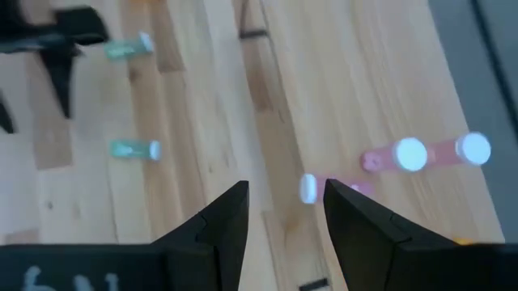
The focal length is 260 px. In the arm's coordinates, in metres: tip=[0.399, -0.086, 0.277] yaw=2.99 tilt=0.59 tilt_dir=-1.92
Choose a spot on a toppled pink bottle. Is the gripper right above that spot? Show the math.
Toppled pink bottle: pixel (312, 186)
Going straight down, the gripper lands at: (244, 201)
Error right in the picture ≈ 0.051 m
Error up in the picture ≈ 0.012 m
Picture right, in the arm's axes = (cos(yaw), sin(yaw)) = (cos(2.99), sin(2.99)) = (-0.989, 0.151)
Picture up, in the arm's axes = (-sin(yaw), cos(yaw)) = (-0.151, -0.989)
Move = error right * picture right + error up * picture up = 0.051 * (-0.989, 0.151) + 0.012 * (-0.151, -0.989) = (-0.052, -0.004) m
New position = tip + move = (0.399, -0.086) + (-0.052, -0.004) = (0.347, -0.090) m
Length of the move = sqrt((-0.052)^2 + (-0.004)^2) = 0.052 m
Lined up (within 0.02 m)? 0.052 >= 0.02, so no
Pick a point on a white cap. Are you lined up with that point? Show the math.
White cap: pixel (472, 145)
Going straight down, the gripper lands at: (244, 201)
Error right in the picture ≈ 0.175 m
Error up in the picture ≈ 0.043 m
Picture right, in the arm's axes = (cos(yaw), sin(yaw)) = (cos(2.99), sin(2.99)) = (-0.989, 0.151)
Picture up, in the arm's axes = (-sin(yaw), cos(yaw)) = (-0.151, -0.989)
Move = error right * picture right + error up * picture up = 0.175 * (-0.989, 0.151) + 0.043 * (-0.151, -0.989) = (-0.180, -0.016) m
New position = tip + move = (0.399, -0.086) + (-0.180, -0.016) = (0.219, -0.102) m
Length of the move = sqrt((-0.180)^2 + (-0.016)^2) = 0.181 m
Lined up (within 0.02 m)? 0.181 >= 0.02, so no
